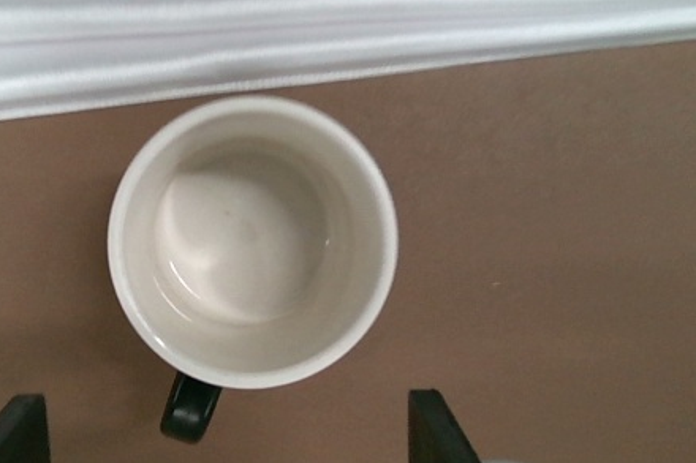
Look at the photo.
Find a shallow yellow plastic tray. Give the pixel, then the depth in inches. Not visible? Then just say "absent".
absent
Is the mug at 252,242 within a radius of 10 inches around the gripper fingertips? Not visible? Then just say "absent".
Yep
